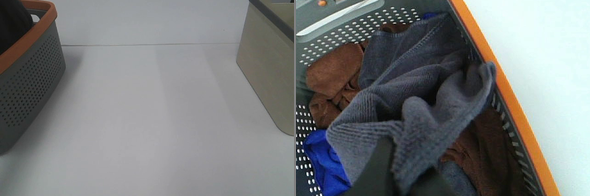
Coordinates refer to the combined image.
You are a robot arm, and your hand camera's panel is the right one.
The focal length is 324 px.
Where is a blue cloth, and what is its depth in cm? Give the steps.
Position in the image: (324, 162)
Endpoints: (312, 131), (338, 194)
Span in the image = sqrt((338 - 312)^2 + (194 - 131)^2) = 68 px
Physical span: about 8.9 cm
Distance from the camera = focal length * physical span / span in the image = 324 * 8.9 / 68 = 42.4 cm
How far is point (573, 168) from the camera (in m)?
0.410
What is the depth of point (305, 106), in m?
0.469
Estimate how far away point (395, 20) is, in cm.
41.8
